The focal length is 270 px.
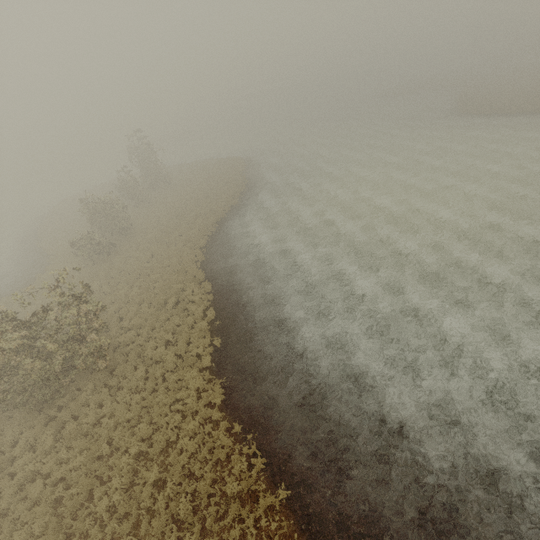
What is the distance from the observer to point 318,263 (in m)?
19.1

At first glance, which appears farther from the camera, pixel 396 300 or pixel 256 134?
pixel 256 134

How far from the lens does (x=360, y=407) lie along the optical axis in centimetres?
1102

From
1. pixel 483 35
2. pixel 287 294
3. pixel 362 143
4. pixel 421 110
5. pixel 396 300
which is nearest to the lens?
pixel 396 300

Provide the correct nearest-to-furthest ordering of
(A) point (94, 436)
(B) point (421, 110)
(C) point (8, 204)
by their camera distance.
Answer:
(A) point (94, 436)
(B) point (421, 110)
(C) point (8, 204)

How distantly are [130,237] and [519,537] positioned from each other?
1237 inches

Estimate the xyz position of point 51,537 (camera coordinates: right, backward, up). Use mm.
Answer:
(-7374, -9094, -8994)

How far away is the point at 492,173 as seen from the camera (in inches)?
990

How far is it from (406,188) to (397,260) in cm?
1189

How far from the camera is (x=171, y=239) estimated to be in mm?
25438

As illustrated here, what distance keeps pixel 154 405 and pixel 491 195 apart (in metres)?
28.3

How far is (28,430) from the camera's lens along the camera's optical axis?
41.5 ft

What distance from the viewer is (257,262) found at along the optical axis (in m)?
20.5

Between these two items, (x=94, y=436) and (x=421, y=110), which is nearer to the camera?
(x=94, y=436)

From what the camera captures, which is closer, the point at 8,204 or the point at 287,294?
the point at 287,294

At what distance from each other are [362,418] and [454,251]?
510 inches

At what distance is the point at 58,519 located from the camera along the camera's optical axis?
32.4ft

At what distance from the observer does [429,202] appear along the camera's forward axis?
23203 millimetres
